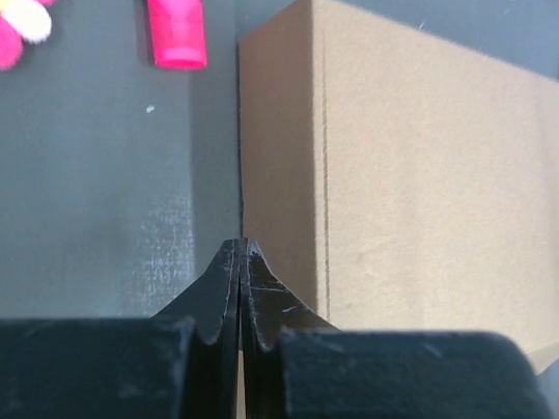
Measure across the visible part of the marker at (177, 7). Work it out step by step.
Actual size: about 2.6 cm
Endpoints: (148, 11), (202, 5)
Size in the image = sqrt((202 - 148)^2 + (11 - 5)^2) = 54 px
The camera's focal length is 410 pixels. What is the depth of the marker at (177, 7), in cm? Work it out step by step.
Depth = focal length * actual size / size in the image = 410 * 2.6 / 54 = 19.7 cm
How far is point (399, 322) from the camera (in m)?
0.189
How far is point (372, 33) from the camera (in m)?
0.187
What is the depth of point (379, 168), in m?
0.185
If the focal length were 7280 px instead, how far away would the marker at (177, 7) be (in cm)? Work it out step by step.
Depth = focal length * actual size / size in the image = 7280 * 2.6 / 54 = 350.5 cm
